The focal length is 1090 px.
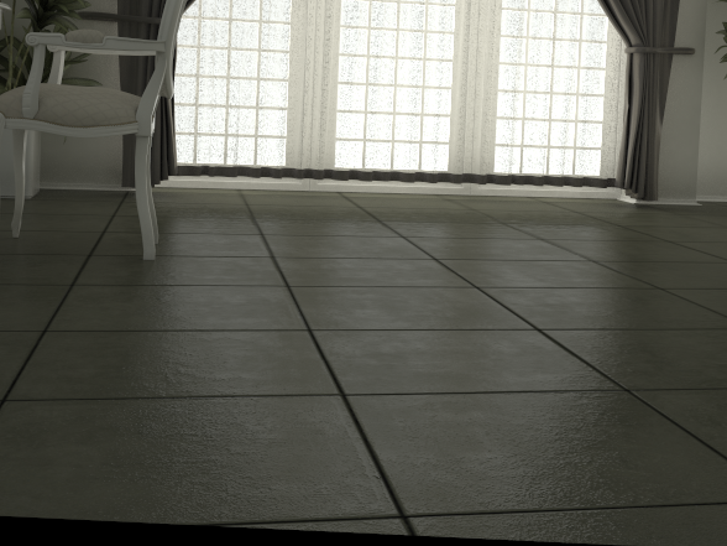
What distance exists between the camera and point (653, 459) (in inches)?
71.2

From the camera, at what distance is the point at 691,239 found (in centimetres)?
488

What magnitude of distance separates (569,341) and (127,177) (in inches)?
149

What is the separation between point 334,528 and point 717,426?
2.81 ft

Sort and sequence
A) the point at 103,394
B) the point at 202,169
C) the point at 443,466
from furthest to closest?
the point at 202,169, the point at 103,394, the point at 443,466

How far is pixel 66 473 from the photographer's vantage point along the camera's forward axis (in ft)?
5.53

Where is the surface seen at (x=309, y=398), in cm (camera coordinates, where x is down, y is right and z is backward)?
(23, -10, -212)

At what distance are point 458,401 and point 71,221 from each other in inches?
117

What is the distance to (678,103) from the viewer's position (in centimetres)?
660

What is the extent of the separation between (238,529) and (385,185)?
4997 millimetres

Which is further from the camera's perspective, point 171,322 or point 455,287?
point 455,287

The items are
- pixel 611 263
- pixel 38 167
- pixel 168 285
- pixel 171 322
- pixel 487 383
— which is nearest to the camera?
pixel 487 383

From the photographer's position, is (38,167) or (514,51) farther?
(514,51)

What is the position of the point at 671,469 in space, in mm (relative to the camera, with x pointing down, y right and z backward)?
(315, 495, -1763)

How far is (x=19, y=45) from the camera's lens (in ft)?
18.7

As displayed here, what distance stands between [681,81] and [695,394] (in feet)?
15.6

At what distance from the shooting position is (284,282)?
3.37 meters

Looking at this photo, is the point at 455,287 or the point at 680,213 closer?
the point at 455,287

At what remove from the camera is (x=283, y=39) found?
239 inches

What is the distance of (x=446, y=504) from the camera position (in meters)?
1.59

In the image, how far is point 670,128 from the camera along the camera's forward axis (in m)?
6.62

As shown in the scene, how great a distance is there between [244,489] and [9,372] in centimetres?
81

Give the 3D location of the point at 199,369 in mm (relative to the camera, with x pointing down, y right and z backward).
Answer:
(195, -335, -2308)
